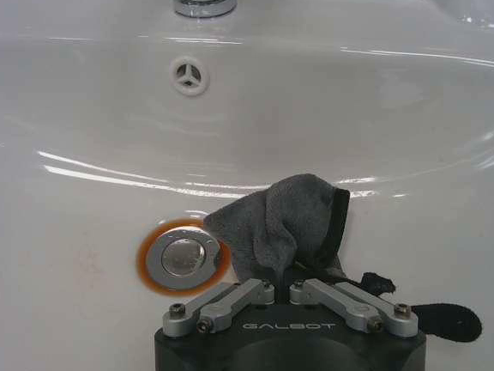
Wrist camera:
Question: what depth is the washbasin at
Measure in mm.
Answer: 239

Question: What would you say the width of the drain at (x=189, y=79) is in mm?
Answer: 29

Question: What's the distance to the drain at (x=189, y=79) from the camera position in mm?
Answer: 249

